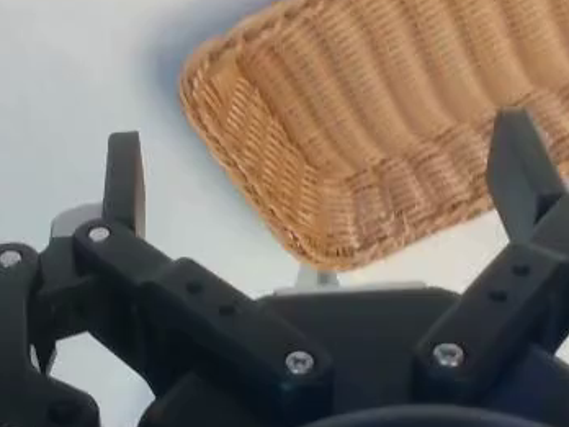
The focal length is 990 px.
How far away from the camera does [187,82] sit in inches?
21.55

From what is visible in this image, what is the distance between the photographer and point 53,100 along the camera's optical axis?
625 mm

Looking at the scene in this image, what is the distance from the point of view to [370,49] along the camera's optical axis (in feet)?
1.981

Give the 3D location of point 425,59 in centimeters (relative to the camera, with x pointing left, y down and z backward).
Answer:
(-8.3, -9.1, -61.1)

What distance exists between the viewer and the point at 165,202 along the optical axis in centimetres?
68.6

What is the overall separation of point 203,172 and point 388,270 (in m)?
0.165

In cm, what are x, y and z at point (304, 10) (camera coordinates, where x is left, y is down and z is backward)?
(-1.0, -10.5, -53.0)

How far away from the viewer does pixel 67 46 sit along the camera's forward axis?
60.1 centimetres

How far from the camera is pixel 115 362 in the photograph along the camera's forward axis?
0.791 metres

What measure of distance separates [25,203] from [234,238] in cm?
15.0

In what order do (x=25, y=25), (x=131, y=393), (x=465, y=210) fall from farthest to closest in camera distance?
(x=131, y=393)
(x=465, y=210)
(x=25, y=25)

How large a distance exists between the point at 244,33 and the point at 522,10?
169mm

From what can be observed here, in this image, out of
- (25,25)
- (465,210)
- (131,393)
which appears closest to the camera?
(25,25)

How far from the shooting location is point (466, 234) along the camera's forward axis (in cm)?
72.9

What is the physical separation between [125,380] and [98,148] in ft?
0.784

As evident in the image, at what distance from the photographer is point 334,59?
1.988ft

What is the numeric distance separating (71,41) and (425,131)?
0.749ft

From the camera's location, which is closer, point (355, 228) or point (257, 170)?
point (257, 170)

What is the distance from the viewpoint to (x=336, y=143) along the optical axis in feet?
2.120

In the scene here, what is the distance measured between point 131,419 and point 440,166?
0.366m

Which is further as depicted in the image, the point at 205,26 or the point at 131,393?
the point at 131,393

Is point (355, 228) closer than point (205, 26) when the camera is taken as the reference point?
No

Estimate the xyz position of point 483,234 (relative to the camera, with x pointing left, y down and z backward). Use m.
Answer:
(-0.141, 0.016, -0.730)
